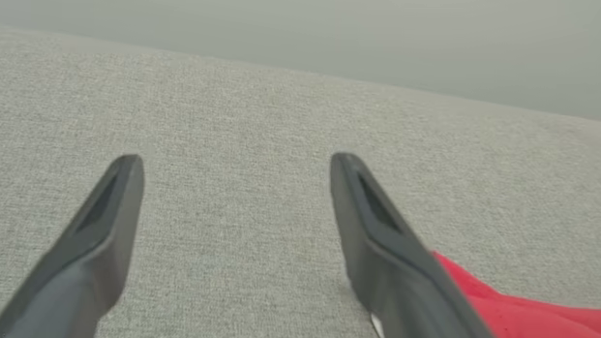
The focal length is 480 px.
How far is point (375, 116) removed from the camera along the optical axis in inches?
15.90

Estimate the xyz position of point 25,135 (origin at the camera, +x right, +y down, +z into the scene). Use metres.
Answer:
(-0.166, -0.020, 0.264)

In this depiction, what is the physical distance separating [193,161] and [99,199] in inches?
8.00

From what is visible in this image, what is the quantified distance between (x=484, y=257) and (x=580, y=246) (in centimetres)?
8.0

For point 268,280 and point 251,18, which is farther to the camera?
point 251,18

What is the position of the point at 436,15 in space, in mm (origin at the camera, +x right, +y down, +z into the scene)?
(189, -216, 692)

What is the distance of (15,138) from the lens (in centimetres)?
25.9

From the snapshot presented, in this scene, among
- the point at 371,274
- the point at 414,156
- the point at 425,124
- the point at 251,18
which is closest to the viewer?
the point at 371,274

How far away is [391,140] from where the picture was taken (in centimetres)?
37.4

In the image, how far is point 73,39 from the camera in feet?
1.284

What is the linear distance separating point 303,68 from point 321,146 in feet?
1.303

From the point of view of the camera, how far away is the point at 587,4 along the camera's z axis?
718 mm

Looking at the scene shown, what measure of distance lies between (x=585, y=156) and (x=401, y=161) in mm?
202

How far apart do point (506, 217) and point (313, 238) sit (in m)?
0.142

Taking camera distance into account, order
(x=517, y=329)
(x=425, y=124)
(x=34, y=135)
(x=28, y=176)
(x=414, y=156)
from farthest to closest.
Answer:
(x=425, y=124), (x=414, y=156), (x=34, y=135), (x=28, y=176), (x=517, y=329)

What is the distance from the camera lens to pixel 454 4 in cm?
68.5

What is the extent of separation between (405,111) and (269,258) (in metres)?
0.231

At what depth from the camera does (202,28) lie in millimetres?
650

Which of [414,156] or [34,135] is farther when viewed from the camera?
[414,156]

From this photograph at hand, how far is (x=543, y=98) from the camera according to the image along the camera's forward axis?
0.811 meters

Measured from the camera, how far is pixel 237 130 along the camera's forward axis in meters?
0.327

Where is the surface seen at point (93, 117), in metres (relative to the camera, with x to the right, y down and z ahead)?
(-0.136, -0.034, 0.293)

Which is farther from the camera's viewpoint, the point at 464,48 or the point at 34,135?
the point at 464,48
